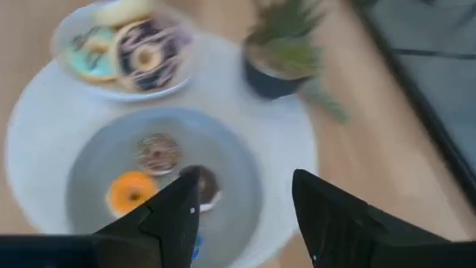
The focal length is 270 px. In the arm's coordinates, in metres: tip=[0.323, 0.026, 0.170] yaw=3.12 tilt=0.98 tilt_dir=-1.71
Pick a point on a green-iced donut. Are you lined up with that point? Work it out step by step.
Green-iced donut: pixel (90, 55)
Where the gripper would land if lowered vertically: (197, 267)
Offset right in the picture ≈ -0.148 m
Offset up in the picture ≈ 0.228 m
Picture right, in the arm's axes = (cos(yaw), sin(yaw)) = (cos(3.12), sin(3.12)) = (-1.000, 0.022)
Picture up, in the arm's axes = (-sin(yaw), cos(yaw)) = (-0.022, -1.000)
Move = offset right * picture right + offset up * picture up = -0.148 * (-1.000, 0.022) + 0.228 * (-0.022, -1.000) = (0.143, -0.231) m
Goal = tip + move = (0.323, 0.026) + (0.143, -0.231) = (0.466, -0.205) m
Length of the move = sqrt(0.143^2 + (-0.231)^2) = 0.272 m
Lined up (within 0.02 m)? 0.272 >= 0.02, so no
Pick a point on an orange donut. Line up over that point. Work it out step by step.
Orange donut: pixel (131, 191)
Where the gripper would land if lowered vertically: (197, 267)
Offset right in the picture ≈ -0.068 m
Offset up in the picture ≈ 0.062 m
Picture right, in the arm's axes = (cos(yaw), sin(yaw)) = (cos(3.12), sin(3.12)) = (-1.000, 0.022)
Picture up, in the arm's axes = (-sin(yaw), cos(yaw)) = (-0.022, -1.000)
Move = offset right * picture right + offset up * picture up = -0.068 * (-1.000, 0.022) + 0.062 * (-0.022, -1.000) = (0.067, -0.063) m
Goal = tip + move = (0.323, 0.026) + (0.067, -0.063) = (0.390, -0.037) m
Length of the move = sqrt(0.067^2 + (-0.063)^2) = 0.092 m
Lined up already (within 0.02 m)? 0.092 >= 0.02, so no
